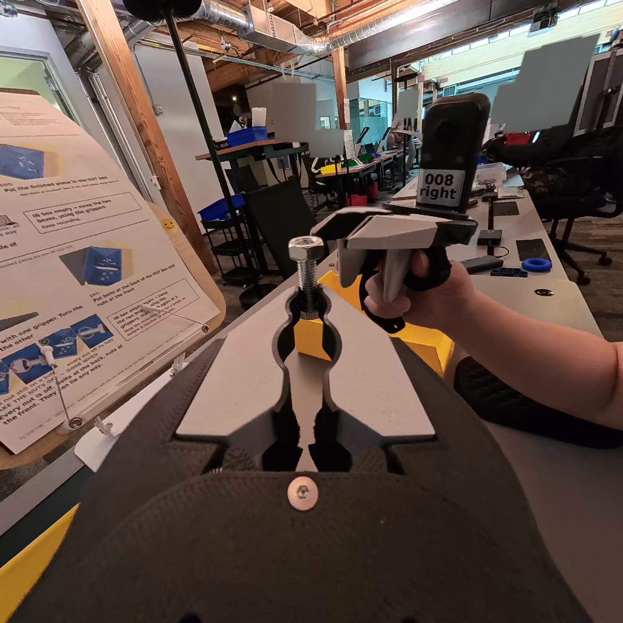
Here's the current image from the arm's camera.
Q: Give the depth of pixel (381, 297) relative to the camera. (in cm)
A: 22.8 cm
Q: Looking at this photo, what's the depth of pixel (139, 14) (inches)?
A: 56.9 in
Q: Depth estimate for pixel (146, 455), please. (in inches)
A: 2.4 in
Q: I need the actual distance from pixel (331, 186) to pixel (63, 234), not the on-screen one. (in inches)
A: 182.6 in
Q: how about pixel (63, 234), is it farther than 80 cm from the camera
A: no
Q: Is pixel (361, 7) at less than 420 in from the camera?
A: yes
